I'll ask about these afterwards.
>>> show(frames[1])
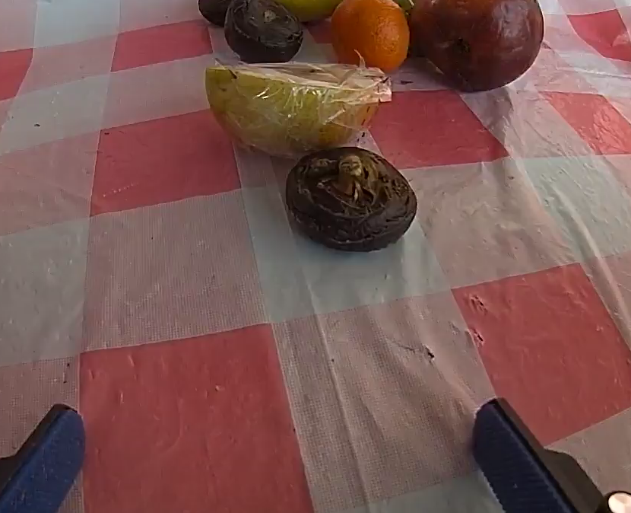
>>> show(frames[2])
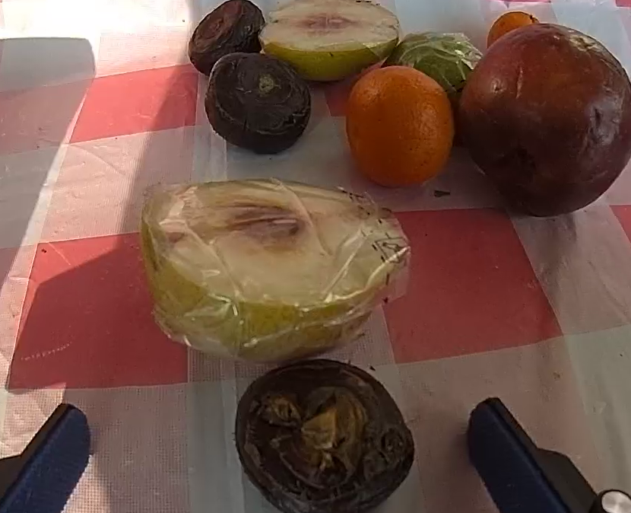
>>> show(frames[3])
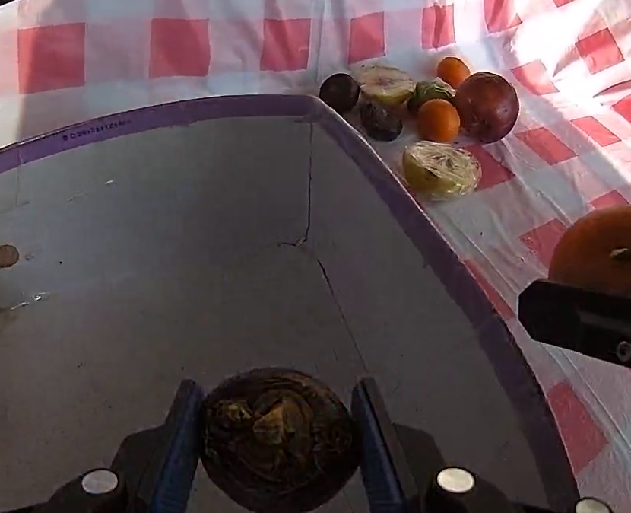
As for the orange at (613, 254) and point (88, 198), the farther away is point (88, 198).
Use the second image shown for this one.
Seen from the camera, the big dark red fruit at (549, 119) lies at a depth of 5.0 inches.
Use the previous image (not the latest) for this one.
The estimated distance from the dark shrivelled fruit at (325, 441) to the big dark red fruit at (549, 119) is 4.4 inches.
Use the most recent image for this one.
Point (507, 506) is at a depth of 2.7 inches.
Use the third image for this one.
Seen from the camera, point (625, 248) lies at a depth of 4.5 inches.
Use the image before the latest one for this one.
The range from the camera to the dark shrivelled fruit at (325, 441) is 3.6 inches.
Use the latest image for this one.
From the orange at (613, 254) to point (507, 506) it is 3.3 inches.
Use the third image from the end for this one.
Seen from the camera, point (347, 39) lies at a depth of 7.8 inches.
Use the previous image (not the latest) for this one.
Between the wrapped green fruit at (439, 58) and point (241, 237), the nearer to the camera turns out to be point (241, 237).
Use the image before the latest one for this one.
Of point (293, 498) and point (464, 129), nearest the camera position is point (293, 498).
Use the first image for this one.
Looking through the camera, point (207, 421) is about 4.4 inches away.
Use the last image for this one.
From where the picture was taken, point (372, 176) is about 8.5 inches away.
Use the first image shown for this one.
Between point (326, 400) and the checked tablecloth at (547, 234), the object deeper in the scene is the checked tablecloth at (547, 234).
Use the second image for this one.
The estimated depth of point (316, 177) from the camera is 6.6 inches.
